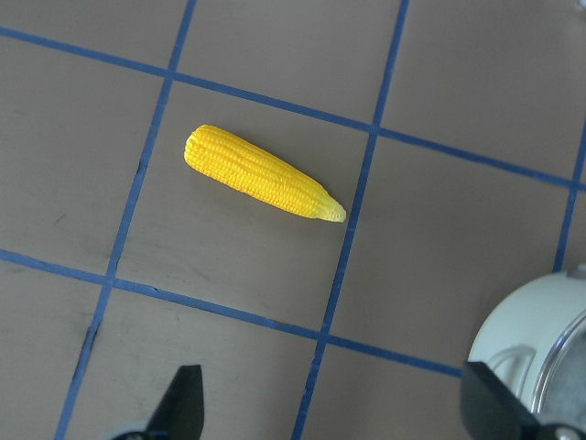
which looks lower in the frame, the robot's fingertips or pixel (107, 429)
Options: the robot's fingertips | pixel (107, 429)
pixel (107, 429)
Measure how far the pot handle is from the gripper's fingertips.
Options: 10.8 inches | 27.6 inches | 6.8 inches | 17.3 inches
10.8 inches
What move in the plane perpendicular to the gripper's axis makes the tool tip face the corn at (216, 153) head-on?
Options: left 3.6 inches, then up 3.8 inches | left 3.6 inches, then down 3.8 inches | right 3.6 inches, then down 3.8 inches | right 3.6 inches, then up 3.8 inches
left 3.6 inches, then up 3.8 inches
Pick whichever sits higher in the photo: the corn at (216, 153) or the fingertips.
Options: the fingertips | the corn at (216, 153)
the corn at (216, 153)
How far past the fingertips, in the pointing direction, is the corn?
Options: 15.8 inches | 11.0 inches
11.0 inches
